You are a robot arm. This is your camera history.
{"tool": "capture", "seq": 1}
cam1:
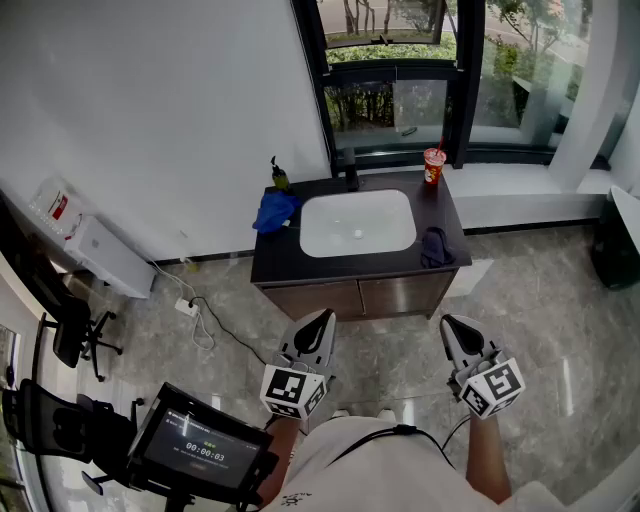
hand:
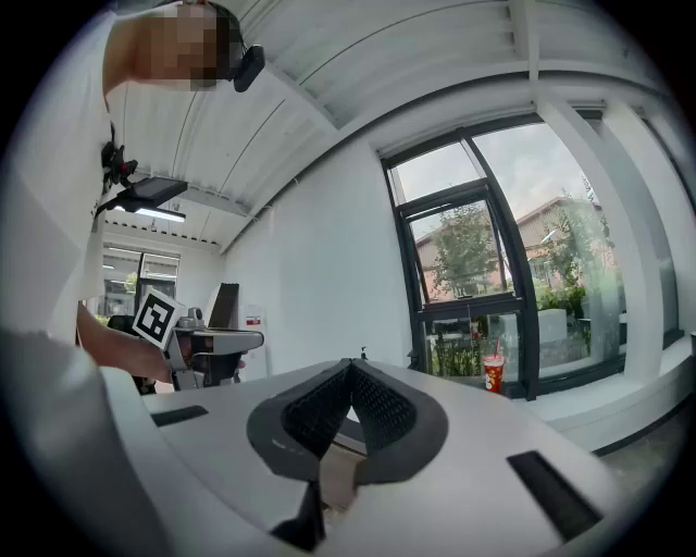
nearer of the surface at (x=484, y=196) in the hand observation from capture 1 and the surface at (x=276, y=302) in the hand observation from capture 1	the surface at (x=484, y=196) in the hand observation from capture 1
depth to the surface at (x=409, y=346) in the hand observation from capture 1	97.3 centimetres
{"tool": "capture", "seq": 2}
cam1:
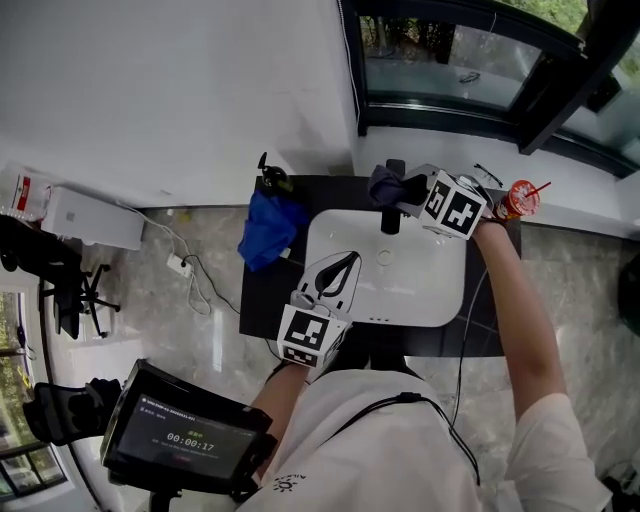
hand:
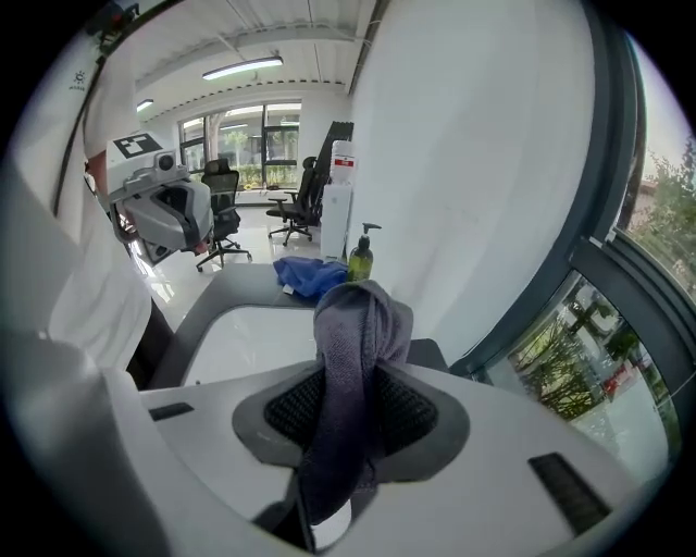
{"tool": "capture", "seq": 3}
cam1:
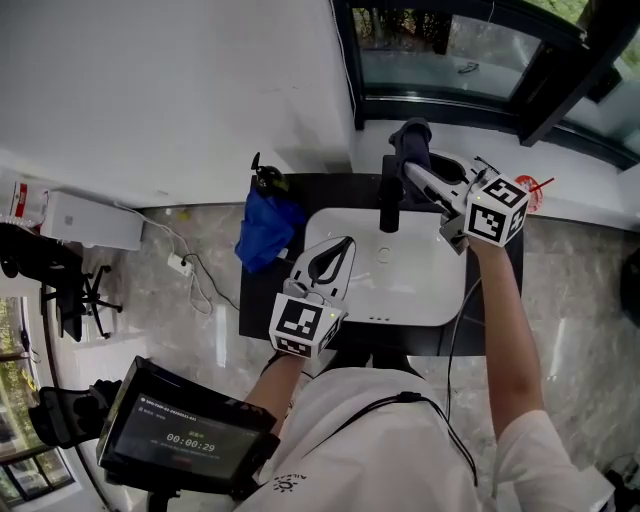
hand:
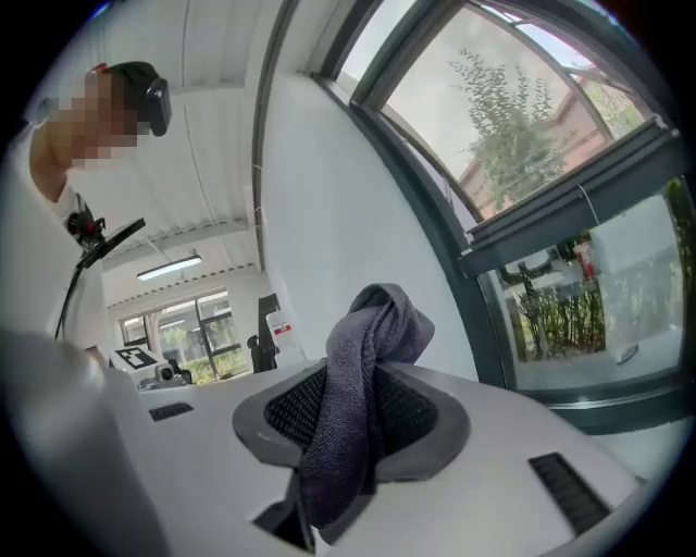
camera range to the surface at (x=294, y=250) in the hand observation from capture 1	163.7 centimetres
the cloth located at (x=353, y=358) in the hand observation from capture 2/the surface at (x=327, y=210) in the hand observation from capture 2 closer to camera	the cloth located at (x=353, y=358) in the hand observation from capture 2
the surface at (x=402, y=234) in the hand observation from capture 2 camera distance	48.8 centimetres
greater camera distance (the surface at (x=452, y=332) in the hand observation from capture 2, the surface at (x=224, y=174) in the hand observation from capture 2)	the surface at (x=224, y=174) in the hand observation from capture 2
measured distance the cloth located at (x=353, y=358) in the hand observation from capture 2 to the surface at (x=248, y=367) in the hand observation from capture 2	28.7 centimetres
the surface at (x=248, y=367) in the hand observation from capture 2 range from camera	26.4 centimetres
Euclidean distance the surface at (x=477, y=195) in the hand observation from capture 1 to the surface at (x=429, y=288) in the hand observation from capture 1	78.6 centimetres
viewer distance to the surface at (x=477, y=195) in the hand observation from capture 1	92.7 centimetres
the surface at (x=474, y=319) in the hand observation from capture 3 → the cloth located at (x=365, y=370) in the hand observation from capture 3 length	47.0 centimetres
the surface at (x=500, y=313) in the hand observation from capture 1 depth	88.5 centimetres
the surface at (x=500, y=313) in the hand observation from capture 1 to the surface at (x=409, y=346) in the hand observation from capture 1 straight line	69.0 centimetres
